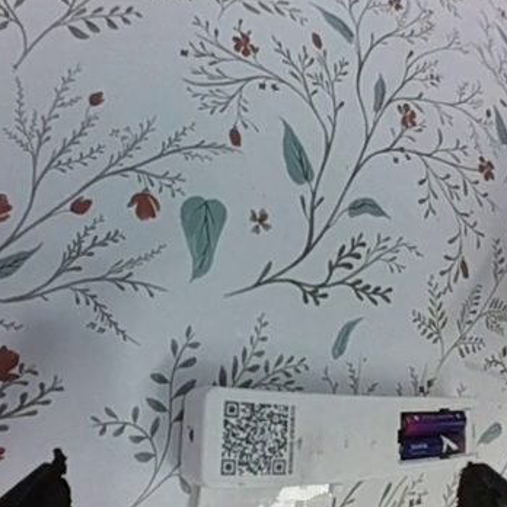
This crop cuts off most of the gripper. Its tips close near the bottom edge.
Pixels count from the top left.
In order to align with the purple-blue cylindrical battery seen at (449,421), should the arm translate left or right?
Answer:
right
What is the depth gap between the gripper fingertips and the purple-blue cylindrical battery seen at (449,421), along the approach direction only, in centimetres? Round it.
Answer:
9 cm
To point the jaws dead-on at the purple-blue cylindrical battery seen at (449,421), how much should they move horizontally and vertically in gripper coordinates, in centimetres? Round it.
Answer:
9 cm to the right; 8 cm down
